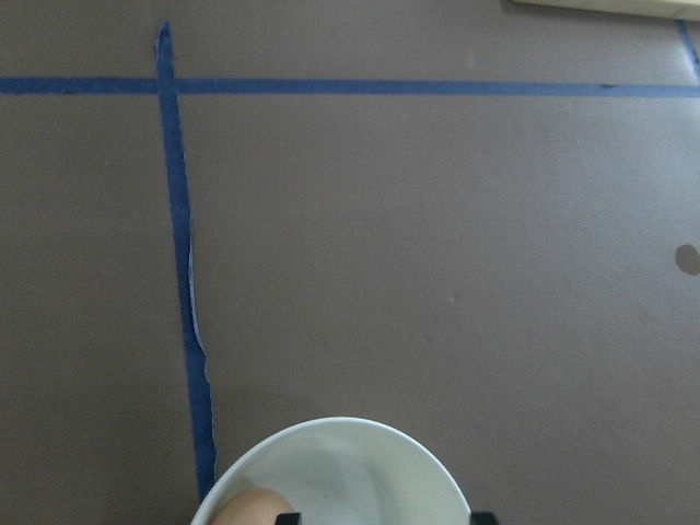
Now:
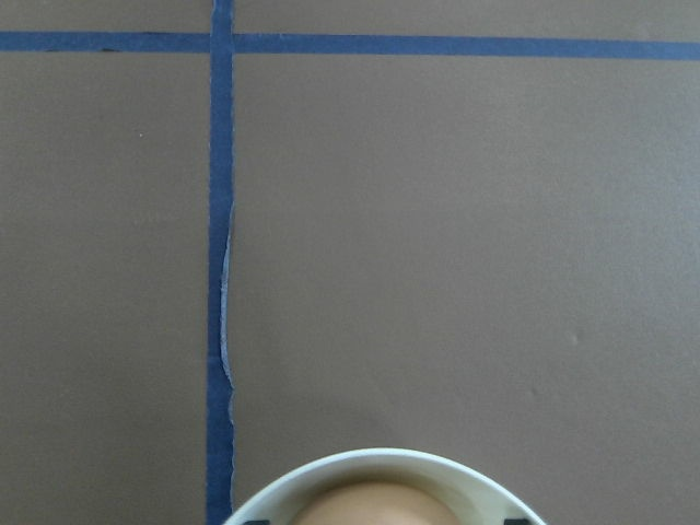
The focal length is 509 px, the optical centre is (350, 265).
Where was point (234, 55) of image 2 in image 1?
[178, 95]
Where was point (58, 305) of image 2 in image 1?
[52, 304]
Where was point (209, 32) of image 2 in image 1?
[155, 77]
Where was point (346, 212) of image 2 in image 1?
[280, 217]
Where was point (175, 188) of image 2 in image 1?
[141, 204]
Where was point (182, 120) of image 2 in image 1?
[141, 150]
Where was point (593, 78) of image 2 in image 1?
[452, 109]
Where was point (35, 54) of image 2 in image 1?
[5, 96]
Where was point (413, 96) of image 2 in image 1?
[324, 126]
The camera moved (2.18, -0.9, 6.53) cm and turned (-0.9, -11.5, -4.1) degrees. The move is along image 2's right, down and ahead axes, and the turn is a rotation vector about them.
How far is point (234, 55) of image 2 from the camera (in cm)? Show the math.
Match in image 1: (178, 95)
Lens distortion: small
Without the rotation = (178, 95) rotated by (0.9, 11.5, 4.1) degrees = (297, 86)
Parallax in x = 297 - 234 = 63 px
Pixels from centre = 297 - 350 = -53 px
Depth = (focal length · move right - pixels from centre · move ahead) / parallax = (509 · 2.18 - (-53) · 6.53) / 63 = (1109.62 - (-346.09)) / 63 = 1455.71 / 63 = 23.1 cm
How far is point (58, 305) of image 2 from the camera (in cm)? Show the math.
Match in image 1: (52, 304)
Lens distortion: small
Without the rotation = (52, 304) rotated by (0.9, 11.5, 4.1) degrees = (175, 277)
Parallax in x = 175 - 58 = 117 px
Pixels from centre = 175 - 350 = -175 px
Depth = (focal length · move right - pixels from centre · move ahead) / parallax = (509 · 2.18 - (-175) · 6.53) / 117 = (1109.62 - (-1142.75)) / 117 = 2252.37 / 117 = 19.3 cm
